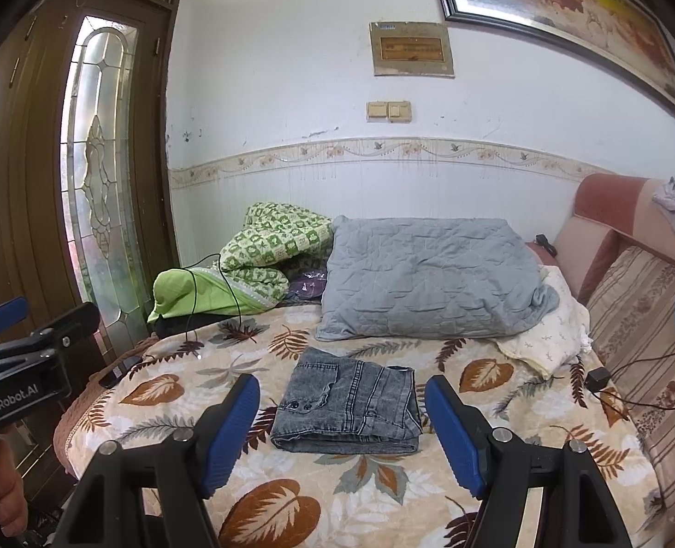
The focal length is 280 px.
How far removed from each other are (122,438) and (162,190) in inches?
45.75

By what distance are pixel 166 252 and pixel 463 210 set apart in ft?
4.49

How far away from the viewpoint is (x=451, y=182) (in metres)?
1.02

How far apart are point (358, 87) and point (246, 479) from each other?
1286 mm

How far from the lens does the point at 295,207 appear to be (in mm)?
1102

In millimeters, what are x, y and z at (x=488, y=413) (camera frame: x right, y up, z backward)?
(282, -253, -426)

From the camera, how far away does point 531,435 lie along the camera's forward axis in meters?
0.36

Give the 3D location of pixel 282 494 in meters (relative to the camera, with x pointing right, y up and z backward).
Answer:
(-0.081, -0.313, -0.310)

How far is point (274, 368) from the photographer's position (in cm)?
61.8

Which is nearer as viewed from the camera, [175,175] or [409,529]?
[409,529]

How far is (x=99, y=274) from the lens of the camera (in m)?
0.84

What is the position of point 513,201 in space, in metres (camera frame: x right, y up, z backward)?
(0.718, 0.315, -0.978)

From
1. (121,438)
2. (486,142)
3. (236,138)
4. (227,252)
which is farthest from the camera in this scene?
(236,138)

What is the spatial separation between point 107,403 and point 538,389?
3.220ft

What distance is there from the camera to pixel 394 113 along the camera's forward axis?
99.3 cm

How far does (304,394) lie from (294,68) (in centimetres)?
125.4

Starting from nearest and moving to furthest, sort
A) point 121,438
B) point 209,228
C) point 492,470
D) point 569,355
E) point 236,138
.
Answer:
point 492,470, point 121,438, point 569,355, point 236,138, point 209,228

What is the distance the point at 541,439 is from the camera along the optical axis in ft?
1.12

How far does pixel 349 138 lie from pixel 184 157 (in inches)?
33.50

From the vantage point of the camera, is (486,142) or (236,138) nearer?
(486,142)

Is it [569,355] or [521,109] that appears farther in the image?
[521,109]

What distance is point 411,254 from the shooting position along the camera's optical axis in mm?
786

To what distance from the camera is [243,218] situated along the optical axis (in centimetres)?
125.5
